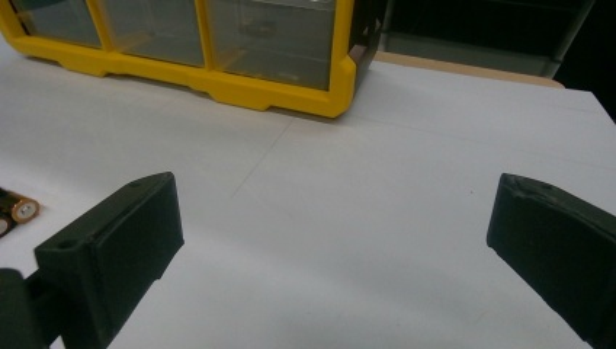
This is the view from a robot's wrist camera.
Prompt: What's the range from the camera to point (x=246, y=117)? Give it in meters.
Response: 0.28 meters.

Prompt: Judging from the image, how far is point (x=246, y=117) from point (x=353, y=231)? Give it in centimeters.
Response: That's roughly 15 centimeters.

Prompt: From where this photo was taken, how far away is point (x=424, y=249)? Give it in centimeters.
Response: It's 18 centimeters away.

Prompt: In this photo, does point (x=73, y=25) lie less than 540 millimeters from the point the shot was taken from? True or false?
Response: true

